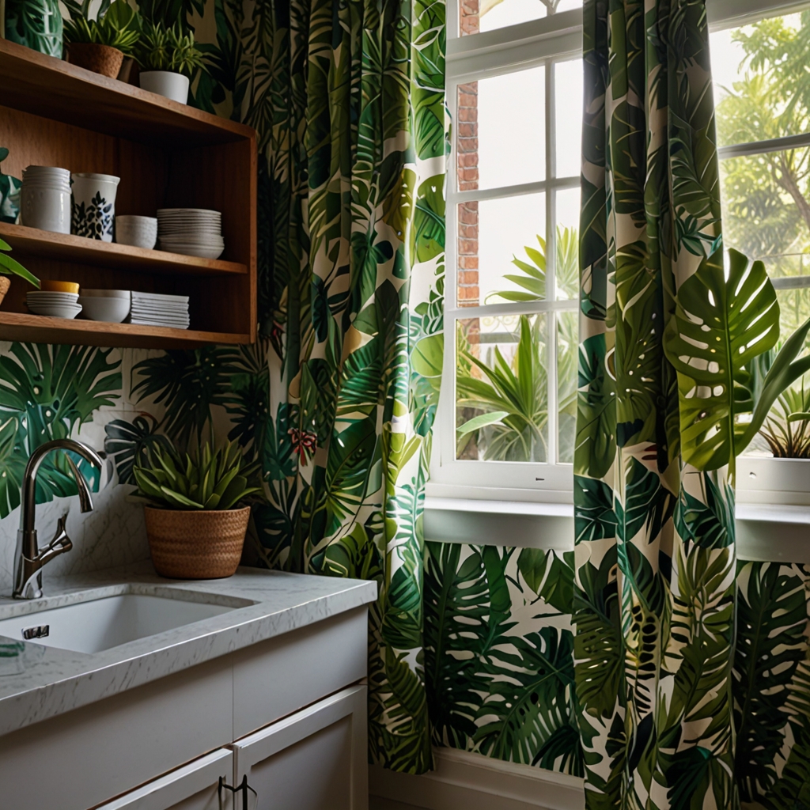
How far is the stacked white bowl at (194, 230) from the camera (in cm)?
195.2
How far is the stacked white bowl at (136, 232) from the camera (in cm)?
181.9
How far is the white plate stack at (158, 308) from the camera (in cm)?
185.5
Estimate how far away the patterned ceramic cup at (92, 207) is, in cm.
175.1
